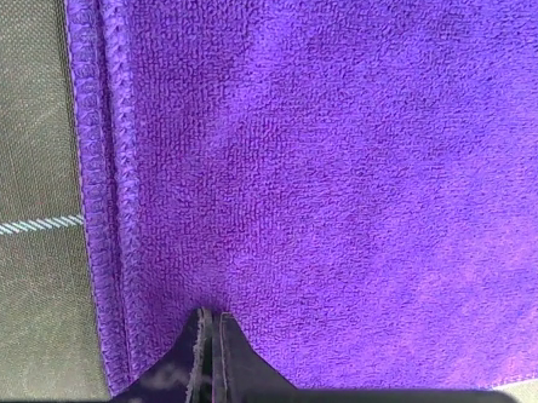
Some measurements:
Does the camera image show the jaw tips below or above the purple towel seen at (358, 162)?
Below
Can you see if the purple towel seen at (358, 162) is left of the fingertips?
No
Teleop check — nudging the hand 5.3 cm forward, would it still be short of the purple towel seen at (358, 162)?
No
